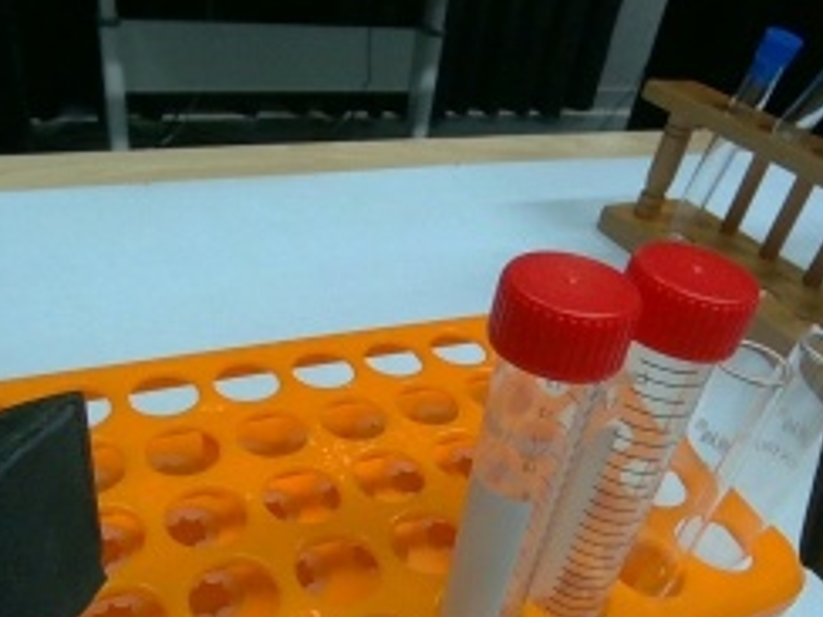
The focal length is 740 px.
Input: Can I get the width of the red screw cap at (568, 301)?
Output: Approximately 0.7 inches
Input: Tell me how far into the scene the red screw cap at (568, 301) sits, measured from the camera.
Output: Approximately 3.9 inches
